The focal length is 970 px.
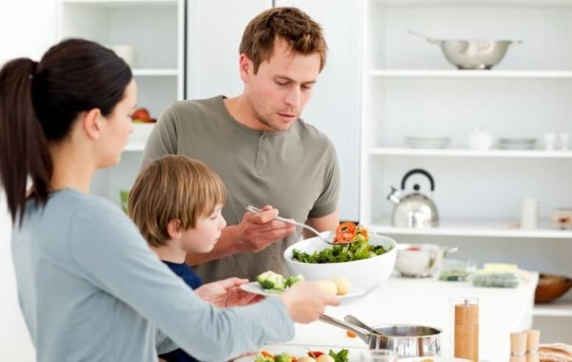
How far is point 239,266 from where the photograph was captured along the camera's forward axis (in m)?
2.58

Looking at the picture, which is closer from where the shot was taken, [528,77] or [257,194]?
[257,194]

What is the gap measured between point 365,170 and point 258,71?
1972mm

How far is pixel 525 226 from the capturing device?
4.40m

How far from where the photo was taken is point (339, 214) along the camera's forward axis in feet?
14.5

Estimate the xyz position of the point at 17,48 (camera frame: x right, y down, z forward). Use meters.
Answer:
(-1.23, -0.61, 4.43)

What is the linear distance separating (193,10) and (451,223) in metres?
1.58

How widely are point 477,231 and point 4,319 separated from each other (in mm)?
2166

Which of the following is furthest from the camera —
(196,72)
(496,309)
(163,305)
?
(196,72)

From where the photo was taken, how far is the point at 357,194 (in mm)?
4410

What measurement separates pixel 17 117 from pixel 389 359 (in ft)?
2.28

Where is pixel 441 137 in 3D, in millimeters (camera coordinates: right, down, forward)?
(749, -212, 4656)

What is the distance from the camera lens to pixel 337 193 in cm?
278

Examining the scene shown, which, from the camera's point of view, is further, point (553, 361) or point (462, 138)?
point (462, 138)

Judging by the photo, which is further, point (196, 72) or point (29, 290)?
point (196, 72)

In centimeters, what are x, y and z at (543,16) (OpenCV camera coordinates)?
(124, -80, 466)

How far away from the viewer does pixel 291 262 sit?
2.35 metres

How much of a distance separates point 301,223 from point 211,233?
0.71 m

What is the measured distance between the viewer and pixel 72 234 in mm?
1421

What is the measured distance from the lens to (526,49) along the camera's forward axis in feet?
15.4

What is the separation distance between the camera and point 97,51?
4.94ft

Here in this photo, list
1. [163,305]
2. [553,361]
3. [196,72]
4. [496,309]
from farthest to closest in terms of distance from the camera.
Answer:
[196,72] > [496,309] > [553,361] > [163,305]

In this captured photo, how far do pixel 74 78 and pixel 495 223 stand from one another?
3379 millimetres
